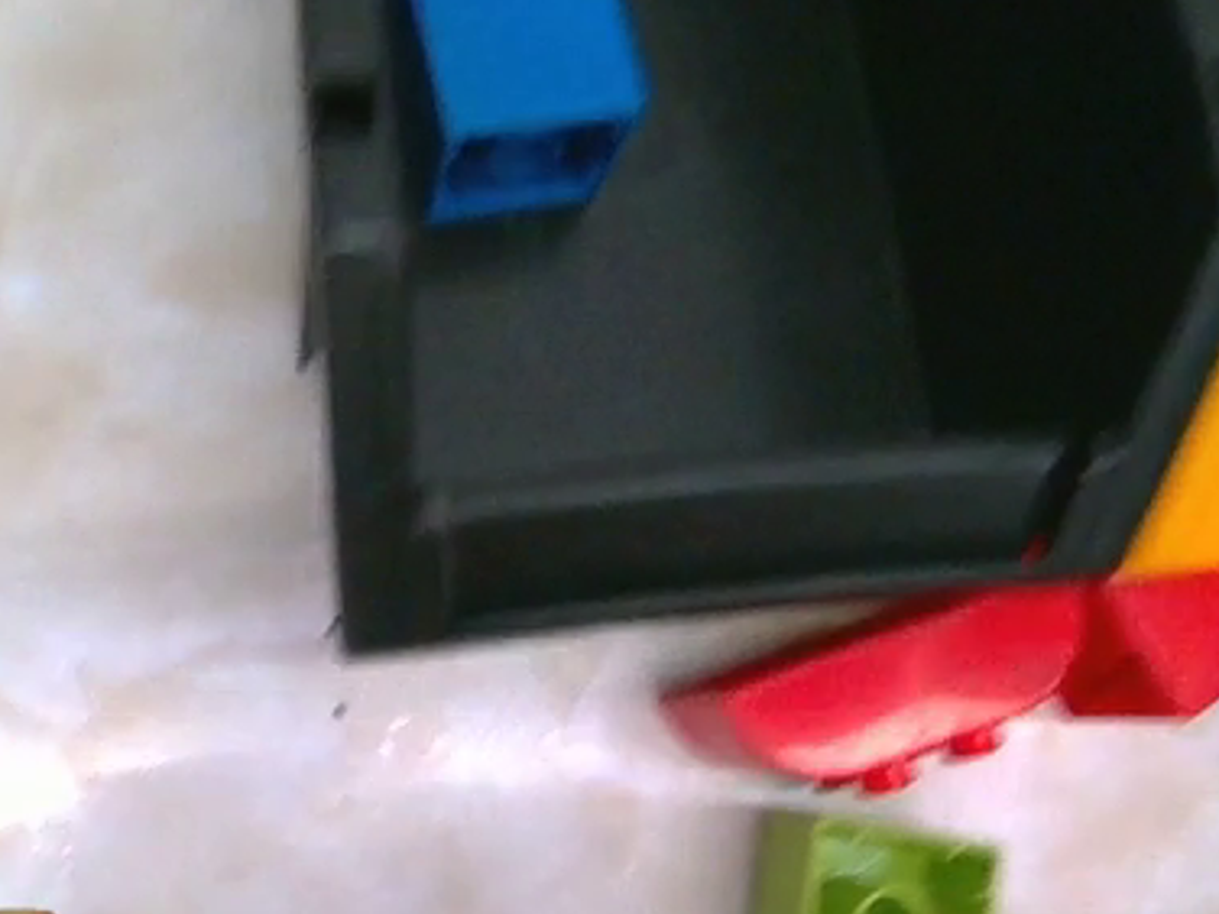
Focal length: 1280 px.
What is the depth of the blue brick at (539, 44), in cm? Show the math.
True size ≈ 3.2 cm
Opposite edges: (427, 57), (630, 34)
Apparent size = sqrt((630 - 427)^2 + (57 - 34)^2) = 204 px
Depth = focal length * true size / apparent size = 1280 * 3.2 / 204 = 20.1 cm
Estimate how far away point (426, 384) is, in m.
0.217
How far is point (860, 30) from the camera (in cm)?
23.9
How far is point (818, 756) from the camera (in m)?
0.191
